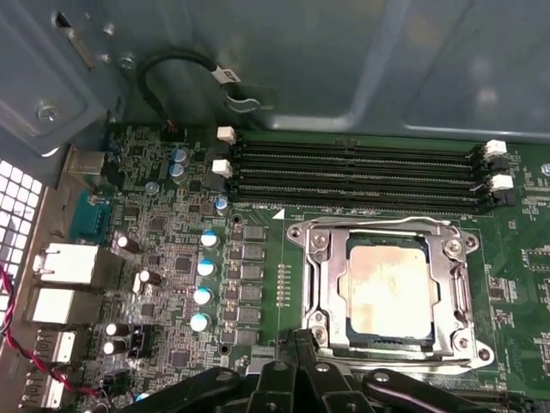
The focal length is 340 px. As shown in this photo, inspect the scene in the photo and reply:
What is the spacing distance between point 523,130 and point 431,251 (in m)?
0.09

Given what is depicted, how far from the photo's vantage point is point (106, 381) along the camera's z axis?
145mm

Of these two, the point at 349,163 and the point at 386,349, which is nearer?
the point at 386,349

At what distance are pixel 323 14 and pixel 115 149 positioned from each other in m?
0.14

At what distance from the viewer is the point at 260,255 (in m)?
0.17

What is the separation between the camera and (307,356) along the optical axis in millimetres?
124

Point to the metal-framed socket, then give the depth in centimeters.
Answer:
(317,285), 17.0 centimeters

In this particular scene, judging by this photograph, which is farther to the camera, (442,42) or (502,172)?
(502,172)

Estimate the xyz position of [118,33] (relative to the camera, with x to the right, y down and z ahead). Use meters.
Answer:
(-0.065, -0.074, 0.141)

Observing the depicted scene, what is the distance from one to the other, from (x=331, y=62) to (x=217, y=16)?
0.05 m

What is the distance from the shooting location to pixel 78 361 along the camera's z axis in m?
0.16

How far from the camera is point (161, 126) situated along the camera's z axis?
204mm

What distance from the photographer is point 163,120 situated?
0.611ft

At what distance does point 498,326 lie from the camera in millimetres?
169

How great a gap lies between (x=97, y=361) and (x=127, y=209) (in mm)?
78

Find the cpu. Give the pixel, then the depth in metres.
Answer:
[388, 288], 0.167 metres

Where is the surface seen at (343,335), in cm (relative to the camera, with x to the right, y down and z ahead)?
(3.3, 5.9, 16.0)

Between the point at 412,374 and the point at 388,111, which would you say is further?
the point at 388,111

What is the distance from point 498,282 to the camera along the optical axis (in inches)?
6.91
